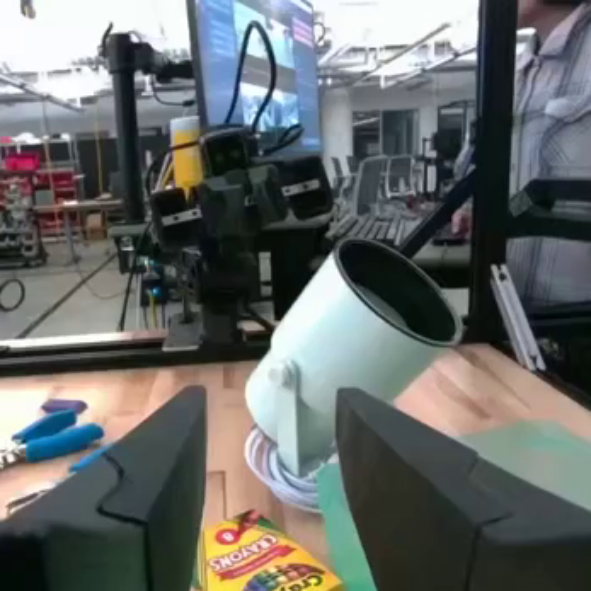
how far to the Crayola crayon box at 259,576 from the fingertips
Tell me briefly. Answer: 26.8 cm in a straight line.
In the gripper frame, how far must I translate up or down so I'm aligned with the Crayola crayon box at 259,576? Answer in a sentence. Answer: It's 21.1 cm down.
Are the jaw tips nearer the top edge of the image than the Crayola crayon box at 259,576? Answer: Yes.
